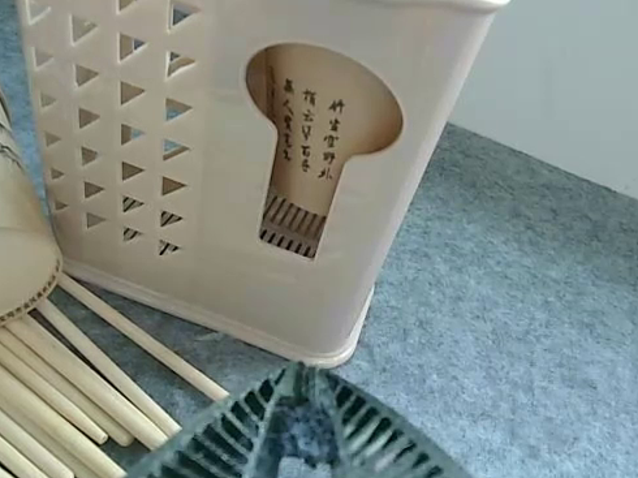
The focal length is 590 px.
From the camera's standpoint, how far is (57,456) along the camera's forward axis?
0.194m

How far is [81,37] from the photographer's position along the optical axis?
0.187 metres

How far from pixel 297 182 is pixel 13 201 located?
0.095 m

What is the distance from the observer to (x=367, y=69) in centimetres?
16.7

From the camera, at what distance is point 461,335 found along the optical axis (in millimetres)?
283

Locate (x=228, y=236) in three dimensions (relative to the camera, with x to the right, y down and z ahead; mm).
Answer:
(-34, -1, 220)

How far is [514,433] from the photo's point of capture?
0.807 ft

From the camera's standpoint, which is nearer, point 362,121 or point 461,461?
point 362,121

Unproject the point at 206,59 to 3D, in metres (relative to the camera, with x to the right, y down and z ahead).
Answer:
(-0.033, -0.053, 0.178)

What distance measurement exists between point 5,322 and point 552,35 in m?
0.363

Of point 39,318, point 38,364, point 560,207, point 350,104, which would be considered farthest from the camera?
point 560,207

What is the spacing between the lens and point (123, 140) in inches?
8.24

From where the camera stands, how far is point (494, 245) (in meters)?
0.345

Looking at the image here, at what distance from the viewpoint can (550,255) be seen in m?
0.350

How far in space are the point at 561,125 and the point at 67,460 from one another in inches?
14.91

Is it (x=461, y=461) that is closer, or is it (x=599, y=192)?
(x=461, y=461)

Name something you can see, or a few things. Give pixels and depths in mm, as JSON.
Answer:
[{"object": "plastic basket", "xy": [136, 110], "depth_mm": 197}]

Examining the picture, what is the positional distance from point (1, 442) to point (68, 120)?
10.9 centimetres
